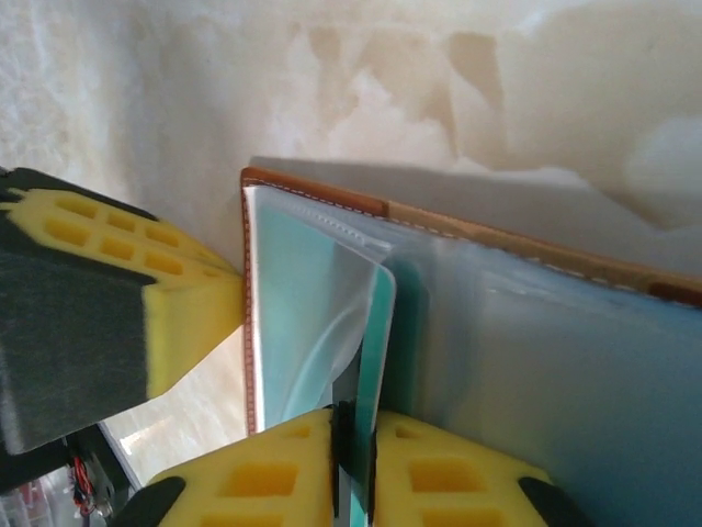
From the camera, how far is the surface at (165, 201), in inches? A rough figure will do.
The depth of the surface at (165, 201) is 7 in.
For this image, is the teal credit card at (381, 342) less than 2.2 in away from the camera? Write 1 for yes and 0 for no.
0
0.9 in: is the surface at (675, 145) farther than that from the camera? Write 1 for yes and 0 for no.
1
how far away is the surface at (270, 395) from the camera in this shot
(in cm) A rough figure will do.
Relative to the camera, the surface at (270, 395) sits at a depth of 14 cm.
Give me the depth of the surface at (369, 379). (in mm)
The surface at (369, 379) is at a depth of 88 mm.
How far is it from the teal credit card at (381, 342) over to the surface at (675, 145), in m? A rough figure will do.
The distance from the teal credit card at (381, 342) to the surface at (675, 145) is 0.06 m.
